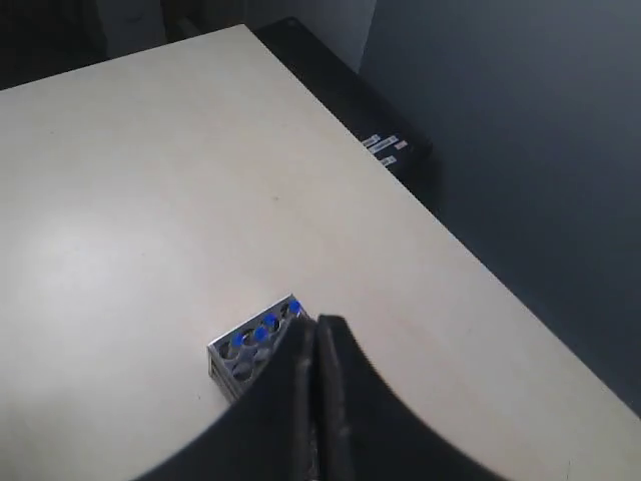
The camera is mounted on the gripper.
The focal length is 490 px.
**Question:** What distance separates the surface at <248, 161> from the surface at <535, 87>?
[A] 76.8 centimetres [B] 38.8 centimetres [C] 108.0 centimetres [D] 54.6 centimetres
**Answer:** D

**Question:** Quick one: depth of the surface at <538, 221>?
[A] 101.7 centimetres [B] 46.6 centimetres
**Answer:** A

**Question:** What's the camera depth reading for the surface at <151, 378>?
[A] 31.6 centimetres [B] 17.6 centimetres [C] 56.7 centimetres [D] 9.8 centimetres
**Answer:** C

